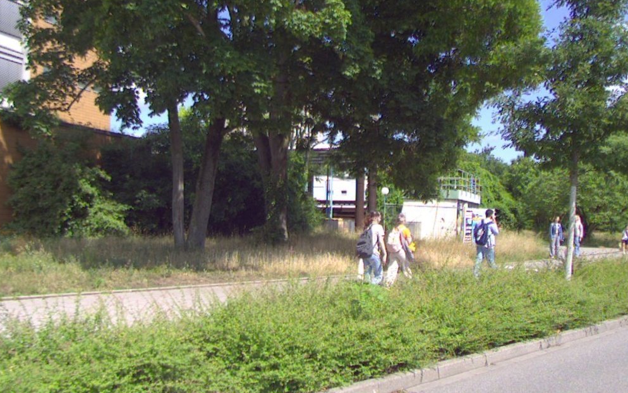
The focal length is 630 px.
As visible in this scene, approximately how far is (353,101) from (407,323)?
1060 cm

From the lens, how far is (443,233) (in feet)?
93.6

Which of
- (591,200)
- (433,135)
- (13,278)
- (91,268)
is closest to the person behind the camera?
(13,278)

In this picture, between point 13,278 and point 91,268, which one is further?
point 91,268

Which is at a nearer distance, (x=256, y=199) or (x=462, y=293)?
(x=462, y=293)

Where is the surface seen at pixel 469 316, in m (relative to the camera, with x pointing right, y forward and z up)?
(1.83, 7.55, -1.38)

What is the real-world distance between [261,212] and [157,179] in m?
4.70

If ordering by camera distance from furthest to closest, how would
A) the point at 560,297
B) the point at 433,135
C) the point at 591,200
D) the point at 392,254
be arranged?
1. the point at 591,200
2. the point at 433,135
3. the point at 392,254
4. the point at 560,297

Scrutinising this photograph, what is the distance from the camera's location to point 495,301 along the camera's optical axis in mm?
8134

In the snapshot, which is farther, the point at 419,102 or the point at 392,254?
the point at 419,102

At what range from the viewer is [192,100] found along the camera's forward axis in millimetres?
12932

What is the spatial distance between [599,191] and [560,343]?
39213mm

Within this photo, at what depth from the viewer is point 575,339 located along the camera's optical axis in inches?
351

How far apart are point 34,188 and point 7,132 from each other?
2.39m

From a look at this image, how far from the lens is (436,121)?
17.1 m

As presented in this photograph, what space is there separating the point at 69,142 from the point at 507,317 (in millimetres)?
18170

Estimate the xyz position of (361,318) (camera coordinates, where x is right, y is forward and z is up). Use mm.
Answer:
(477, 6521, -1221)

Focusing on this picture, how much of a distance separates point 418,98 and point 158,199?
41.5ft

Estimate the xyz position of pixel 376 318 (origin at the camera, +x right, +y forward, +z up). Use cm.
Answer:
(60, 619, -116)

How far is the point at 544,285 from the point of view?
30.3 ft

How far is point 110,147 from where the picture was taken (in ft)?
84.7

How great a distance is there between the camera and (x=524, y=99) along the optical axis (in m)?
12.1

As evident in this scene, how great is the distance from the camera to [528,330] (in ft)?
27.8
